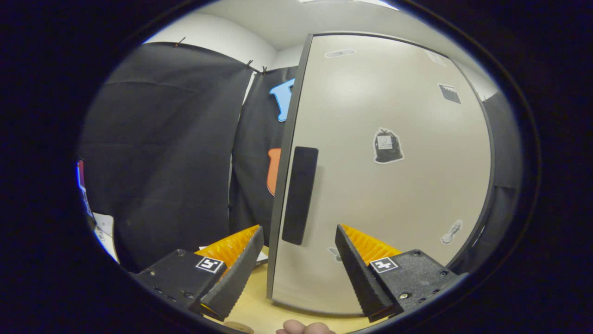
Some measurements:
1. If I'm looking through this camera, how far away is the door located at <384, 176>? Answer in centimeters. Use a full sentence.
Measured from the camera, the door located at <384, 176> is 17.9 cm away.
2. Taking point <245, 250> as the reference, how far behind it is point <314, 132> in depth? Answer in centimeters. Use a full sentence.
The front-to-back separation from point <245, 250> back to point <314, 132> is 12.6 cm.
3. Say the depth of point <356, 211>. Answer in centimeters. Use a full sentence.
Seen from the camera, point <356, 211> lies at a depth of 19.4 cm.
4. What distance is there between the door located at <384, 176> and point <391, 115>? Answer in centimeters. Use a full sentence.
The door located at <384, 176> and point <391, 115> are 10.2 cm apart.
